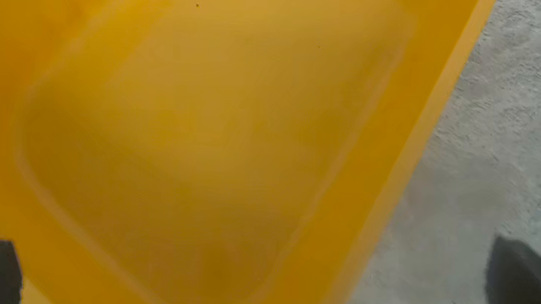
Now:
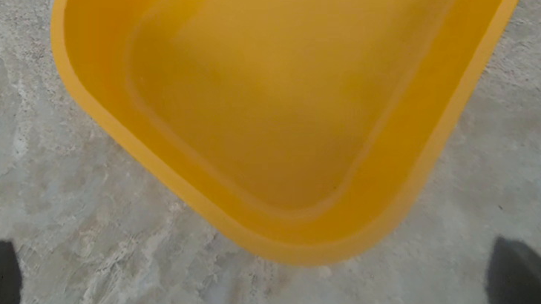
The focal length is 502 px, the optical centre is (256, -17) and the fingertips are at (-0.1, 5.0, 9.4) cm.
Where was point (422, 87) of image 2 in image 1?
[363, 158]
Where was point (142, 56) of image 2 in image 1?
[37, 121]
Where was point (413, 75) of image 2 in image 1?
[355, 141]
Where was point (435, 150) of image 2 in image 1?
[375, 234]
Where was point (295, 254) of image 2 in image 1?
out of view
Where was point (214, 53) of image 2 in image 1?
[126, 115]
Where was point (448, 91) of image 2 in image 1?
[392, 157]
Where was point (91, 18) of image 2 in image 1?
out of view
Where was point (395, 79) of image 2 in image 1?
[335, 146]
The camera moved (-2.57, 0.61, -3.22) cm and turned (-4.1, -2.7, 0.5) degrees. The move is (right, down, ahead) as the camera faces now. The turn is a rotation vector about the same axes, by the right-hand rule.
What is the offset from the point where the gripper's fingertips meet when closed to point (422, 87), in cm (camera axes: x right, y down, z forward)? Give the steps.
In image 1: (363, 158)
Lens distortion: small
With the camera's turn undone = (363, 158) rotated by (4.1, 2.7, -0.5) degrees = (387, 119)
Shift in x = 387 - 422 = -35 px
Pixels from centre = 387 - 256 = 131 px
Depth = (focal length * move right - pixels from centre * move ahead) / shift = (502 * (-2.57) - 131 * (-3.22)) / (-35) = (-1290.14 - (-421.82)) / (-35) = -868.32 / (-35) = 24.8 cm
Right of the camera ~ 8.2 cm
Down from the camera ~ 4.8 cm
Offset = (right, down, depth) - fingertips = (8.2, 4.8, 24.8) - (-0.1, 5.0, 9.4) = (8.3, -0.2, 15.4) cm
Between the fingers? no
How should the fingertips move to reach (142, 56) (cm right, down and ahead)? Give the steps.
In image 1: (37, 121)
Lens distortion: small
With the camera's turn undone = (37, 121) rotated by (4.1, 2.7, -0.5) degrees = (69, 83)
Shift in x = 69 - 142 = -73 px
Pixels from centre = 69 - 256 = -187 px
Depth = (focal length * move right - pixels from centre * move ahead) / shift = (502 * (-2.57) - (-187) * (-3.22)) / (-73) = (-1290.14 - 602.14) / (-73) = -1892.28 / (-73) = 25.9 cm
Right of the camera ~ -5.9 cm
Down from the camera ~ 3.5 cm
Offset = (right, down, depth) - fingertips = (-5.9, 3.5, 25.9) - (-0.1, 5.0, 9.4) = (-5.8, -1.5, 16.5) cm
Between the fingers? no
